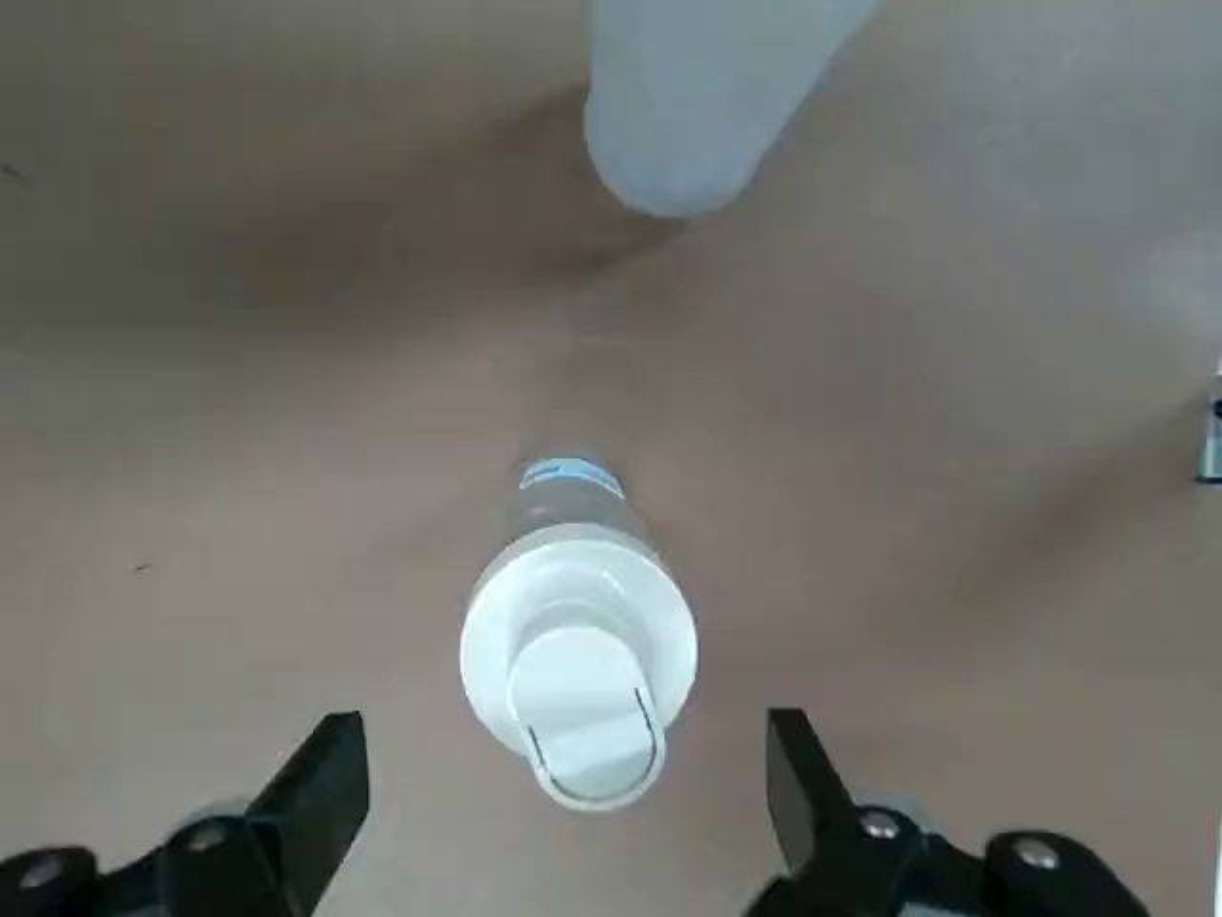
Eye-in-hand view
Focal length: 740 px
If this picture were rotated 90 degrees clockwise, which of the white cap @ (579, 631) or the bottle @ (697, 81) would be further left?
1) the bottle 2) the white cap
2
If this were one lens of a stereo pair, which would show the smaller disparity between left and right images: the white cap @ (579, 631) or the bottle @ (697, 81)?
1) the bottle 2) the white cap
1
